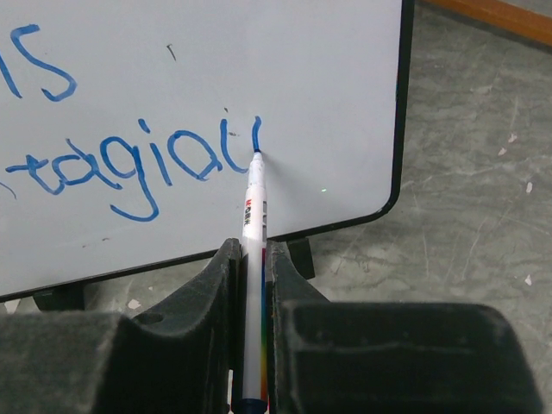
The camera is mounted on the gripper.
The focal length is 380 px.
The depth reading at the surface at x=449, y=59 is 30.2 cm.
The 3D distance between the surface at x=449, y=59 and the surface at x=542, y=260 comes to 16.8 cm.
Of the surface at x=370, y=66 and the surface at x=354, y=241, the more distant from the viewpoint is the surface at x=354, y=241.
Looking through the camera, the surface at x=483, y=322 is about 3.5 cm away.
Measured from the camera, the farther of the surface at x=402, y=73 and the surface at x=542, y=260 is the surface at x=542, y=260.
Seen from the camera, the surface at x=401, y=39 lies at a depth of 16.9 cm.
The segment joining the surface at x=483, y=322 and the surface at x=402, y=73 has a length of 16.8 cm.
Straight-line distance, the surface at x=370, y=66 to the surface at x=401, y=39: 1.8 cm.
